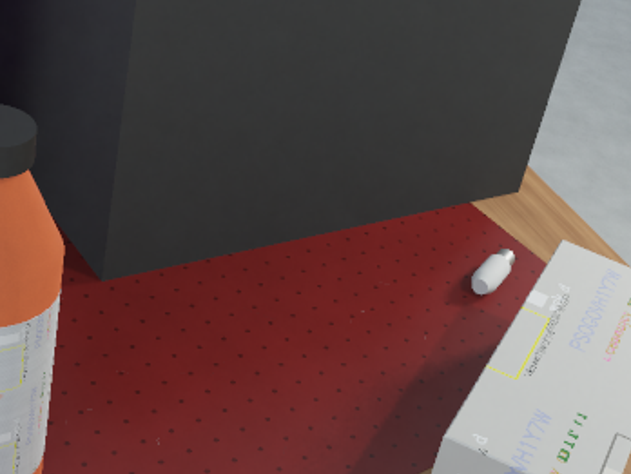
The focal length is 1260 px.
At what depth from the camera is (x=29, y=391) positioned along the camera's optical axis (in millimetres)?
515

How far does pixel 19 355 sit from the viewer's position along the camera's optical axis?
1.635ft

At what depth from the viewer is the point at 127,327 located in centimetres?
65.9

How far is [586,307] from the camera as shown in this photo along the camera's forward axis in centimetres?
62.9

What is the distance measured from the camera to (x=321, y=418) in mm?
628

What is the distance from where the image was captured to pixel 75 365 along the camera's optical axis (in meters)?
0.629

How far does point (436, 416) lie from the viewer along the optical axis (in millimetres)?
643

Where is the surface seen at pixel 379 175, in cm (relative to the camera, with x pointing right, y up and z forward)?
(3.9, 3.7, 75.7)

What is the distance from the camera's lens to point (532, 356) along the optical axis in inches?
23.13

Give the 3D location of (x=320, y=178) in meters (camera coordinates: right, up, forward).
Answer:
(0.003, 0.033, 0.731)

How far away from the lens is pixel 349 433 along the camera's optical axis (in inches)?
24.51

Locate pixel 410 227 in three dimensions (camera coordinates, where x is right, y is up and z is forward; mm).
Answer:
(59, 6, 783)
